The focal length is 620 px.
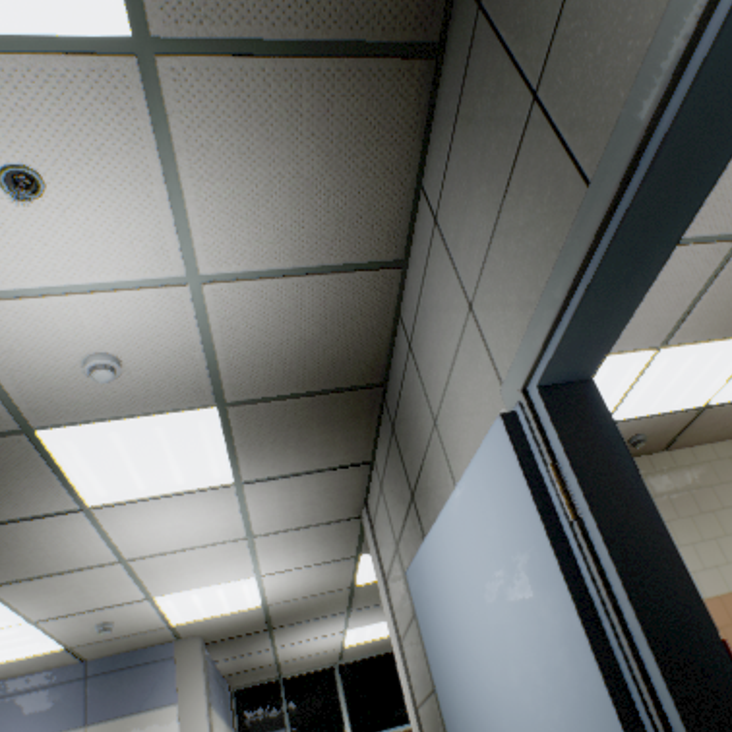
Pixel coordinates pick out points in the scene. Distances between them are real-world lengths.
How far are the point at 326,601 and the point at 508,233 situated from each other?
6.26m

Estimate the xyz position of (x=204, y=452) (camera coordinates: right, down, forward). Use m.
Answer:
(-1.02, 0.57, 4.06)

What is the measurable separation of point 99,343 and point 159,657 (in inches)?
209

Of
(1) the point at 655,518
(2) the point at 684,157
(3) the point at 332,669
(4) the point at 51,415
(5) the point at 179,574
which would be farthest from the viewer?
(3) the point at 332,669

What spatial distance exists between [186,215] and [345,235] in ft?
2.19

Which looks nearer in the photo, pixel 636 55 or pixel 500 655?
pixel 636 55

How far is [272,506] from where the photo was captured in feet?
16.0

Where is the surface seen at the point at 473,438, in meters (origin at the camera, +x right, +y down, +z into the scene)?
(0.45, 0.30, 2.48)

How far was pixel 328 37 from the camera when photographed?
221 cm

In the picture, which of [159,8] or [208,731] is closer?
[159,8]

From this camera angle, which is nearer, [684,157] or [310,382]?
[684,157]

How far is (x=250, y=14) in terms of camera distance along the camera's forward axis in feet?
6.94

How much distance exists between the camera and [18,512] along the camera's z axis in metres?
4.15

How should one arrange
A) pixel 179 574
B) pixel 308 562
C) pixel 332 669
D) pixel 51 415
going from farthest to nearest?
pixel 332 669, pixel 308 562, pixel 179 574, pixel 51 415

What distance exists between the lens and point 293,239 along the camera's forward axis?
9.34 feet

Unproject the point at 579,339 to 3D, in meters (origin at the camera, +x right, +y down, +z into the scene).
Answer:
(0.61, -0.07, 1.72)

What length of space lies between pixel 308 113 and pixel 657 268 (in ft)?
4.72

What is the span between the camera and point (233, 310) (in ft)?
10.2

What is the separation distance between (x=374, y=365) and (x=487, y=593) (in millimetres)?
1836

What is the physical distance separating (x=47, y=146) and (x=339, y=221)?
110 cm

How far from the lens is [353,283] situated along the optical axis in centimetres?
314

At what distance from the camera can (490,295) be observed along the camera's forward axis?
84.6 inches

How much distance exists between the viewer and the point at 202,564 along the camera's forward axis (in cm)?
550
